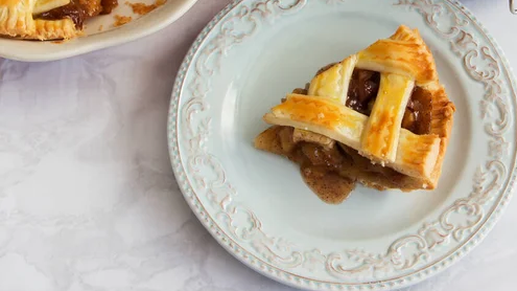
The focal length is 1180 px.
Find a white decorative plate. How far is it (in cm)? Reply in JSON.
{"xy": [275, 183], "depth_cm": 69.6}
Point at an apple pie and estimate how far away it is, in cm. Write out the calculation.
Pixel: (368, 121)
Edge pixels: (261, 149), (443, 90)
Span in the image = sqrt((443 - 261)^2 + (149 - 90)^2) = 191 px
Actual span: about 11.2 cm
Depth = focal length * actual span / span in the image = 1180 * 11.2 / 191 = 69.2 cm
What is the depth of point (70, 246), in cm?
69.5
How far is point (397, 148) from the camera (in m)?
0.673
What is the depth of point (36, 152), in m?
0.718
